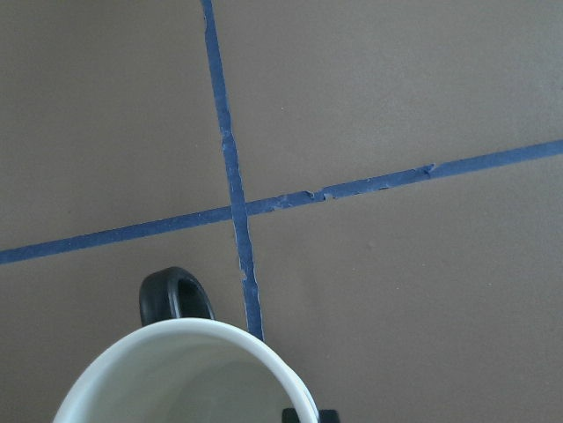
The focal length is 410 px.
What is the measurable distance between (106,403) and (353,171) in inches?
7.81

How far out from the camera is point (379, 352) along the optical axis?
0.793 ft

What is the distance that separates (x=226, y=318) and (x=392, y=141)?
0.539 ft

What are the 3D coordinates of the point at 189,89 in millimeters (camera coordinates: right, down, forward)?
(-72, -96, 318)

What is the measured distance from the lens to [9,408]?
253mm

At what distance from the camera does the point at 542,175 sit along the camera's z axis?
26.7 cm

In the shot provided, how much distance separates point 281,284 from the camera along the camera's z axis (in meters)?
0.261

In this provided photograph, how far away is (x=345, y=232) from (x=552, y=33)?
0.219 meters

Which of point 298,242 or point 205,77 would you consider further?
point 205,77

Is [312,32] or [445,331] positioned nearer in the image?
[445,331]

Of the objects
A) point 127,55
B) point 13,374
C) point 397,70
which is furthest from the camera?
point 127,55

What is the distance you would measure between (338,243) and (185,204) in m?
0.109

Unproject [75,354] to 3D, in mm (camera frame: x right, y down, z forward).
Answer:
(-131, 90, 260)

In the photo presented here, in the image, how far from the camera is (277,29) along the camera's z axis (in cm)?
32.9

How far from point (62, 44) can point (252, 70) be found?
0.560 ft

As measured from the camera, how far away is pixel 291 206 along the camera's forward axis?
0.277 m

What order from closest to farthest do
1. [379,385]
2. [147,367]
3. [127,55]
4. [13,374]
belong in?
1. [147,367]
2. [379,385]
3. [13,374]
4. [127,55]

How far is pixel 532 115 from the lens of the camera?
0.281 m

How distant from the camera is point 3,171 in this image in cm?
31.1

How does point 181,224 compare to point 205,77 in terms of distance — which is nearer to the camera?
point 181,224

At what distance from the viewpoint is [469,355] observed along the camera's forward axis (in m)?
0.236

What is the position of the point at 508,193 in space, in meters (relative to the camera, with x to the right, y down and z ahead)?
(0.148, -0.013, 0.265)

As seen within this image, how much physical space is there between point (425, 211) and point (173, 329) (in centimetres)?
18.0
